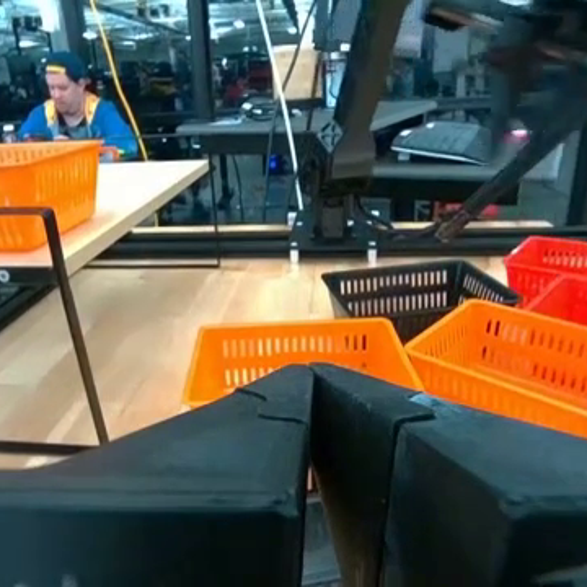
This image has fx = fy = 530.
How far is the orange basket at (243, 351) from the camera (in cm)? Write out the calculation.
Actual span: about 15.4 cm
Edges: (192, 367), (403, 350)
Apparent span = sqrt((403 - 192)^2 + (367 - 350)^2) = 212 px
Depth = focal length * actual span / apparent span = 530 * 15.4 / 212 = 38.5 cm
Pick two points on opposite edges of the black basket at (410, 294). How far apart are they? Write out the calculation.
Actual span: about 16.3 cm
Edges: (335, 310), (513, 291)
Apparent span = sqrt((513 - 335)^2 + (310 - 291)^2) = 179 px
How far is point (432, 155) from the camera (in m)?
1.00
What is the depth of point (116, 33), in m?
2.86
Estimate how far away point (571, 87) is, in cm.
33.9
